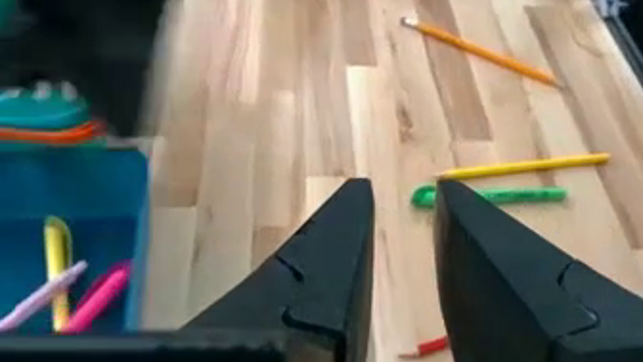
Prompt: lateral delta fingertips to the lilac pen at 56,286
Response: left by 21.4 centimetres

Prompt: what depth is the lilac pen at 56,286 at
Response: around 41.8 centimetres

